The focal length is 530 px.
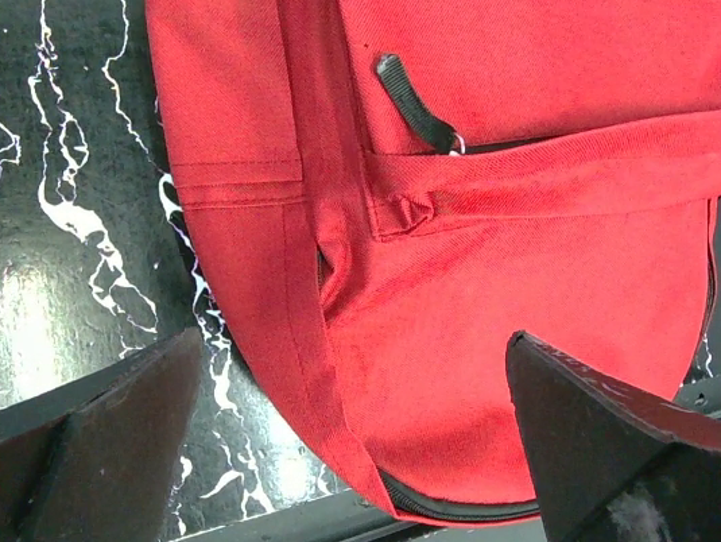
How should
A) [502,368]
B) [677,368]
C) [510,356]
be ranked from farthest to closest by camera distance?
1. [677,368]
2. [502,368]
3. [510,356]

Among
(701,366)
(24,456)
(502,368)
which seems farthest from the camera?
(701,366)

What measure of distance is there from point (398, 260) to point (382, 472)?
0.104 m

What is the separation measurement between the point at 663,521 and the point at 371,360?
198 mm

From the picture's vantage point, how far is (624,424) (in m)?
0.082

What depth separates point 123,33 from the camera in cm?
26.0

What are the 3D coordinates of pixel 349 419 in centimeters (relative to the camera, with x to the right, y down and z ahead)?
(-0.5, 7.3, 25.9)

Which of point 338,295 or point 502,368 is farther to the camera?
point 502,368

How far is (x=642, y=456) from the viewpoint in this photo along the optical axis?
0.077 meters

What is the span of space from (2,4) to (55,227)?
10.5 cm

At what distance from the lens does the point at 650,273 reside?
0.313 meters

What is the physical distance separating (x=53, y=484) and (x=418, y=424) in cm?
21.5

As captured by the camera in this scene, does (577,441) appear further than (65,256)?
No

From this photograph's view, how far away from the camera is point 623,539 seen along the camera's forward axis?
8.3 centimetres

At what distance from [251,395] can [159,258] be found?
9.0 centimetres

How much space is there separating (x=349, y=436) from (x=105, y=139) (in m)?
0.187

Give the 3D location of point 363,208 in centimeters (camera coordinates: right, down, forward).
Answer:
(0.1, -2.7, 23.1)

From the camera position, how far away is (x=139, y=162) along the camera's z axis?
26.5 cm

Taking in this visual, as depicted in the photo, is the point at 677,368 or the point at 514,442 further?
the point at 677,368

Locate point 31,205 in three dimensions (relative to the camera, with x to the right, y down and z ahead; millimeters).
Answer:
(-157, -31, 248)

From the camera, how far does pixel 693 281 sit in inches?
13.20

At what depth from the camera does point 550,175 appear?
0.788 feet

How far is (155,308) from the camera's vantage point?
0.888ft
